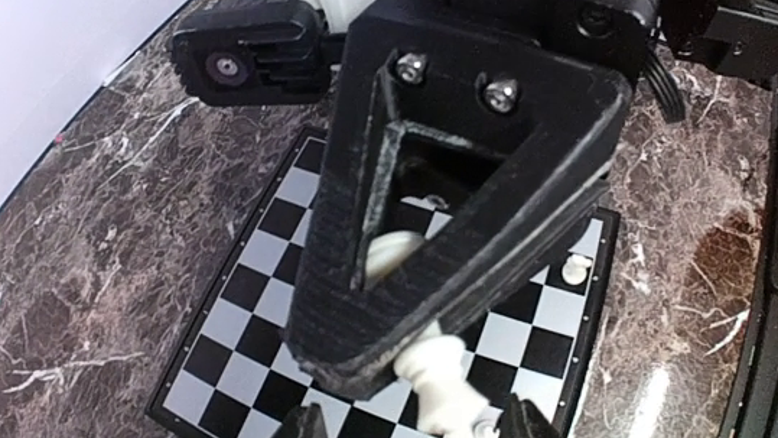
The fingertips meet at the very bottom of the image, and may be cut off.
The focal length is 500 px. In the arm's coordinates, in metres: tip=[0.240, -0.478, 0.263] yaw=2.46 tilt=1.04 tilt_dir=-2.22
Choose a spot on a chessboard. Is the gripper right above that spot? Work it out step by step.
Chessboard: at (230, 385)
Spot straight below the gripper: (413, 425)
Gap right in the image ≈ -0.143 m
Gap up in the image ≈ 0.046 m
Image right, in the arm's axes = (cos(yaw), sin(yaw)) = (cos(2.46), sin(2.46)) = (-0.777, 0.630)
Image up, in the arm's axes = (-sin(yaw), cos(yaw)) = (-0.630, -0.777)
Move = gap right · image right + gap up · image up = -0.143 · (-0.777, 0.630) + 0.046 · (-0.630, -0.777) = (0.082, -0.126) m
Target = tip + move = (0.240, -0.478) + (0.082, -0.126) = (0.322, -0.604) m
Distance to move = √(0.082² + (-0.126)²) = 0.150 m
Lined up (within 0.02 m)? 0.150 ≥ 0.02, so no
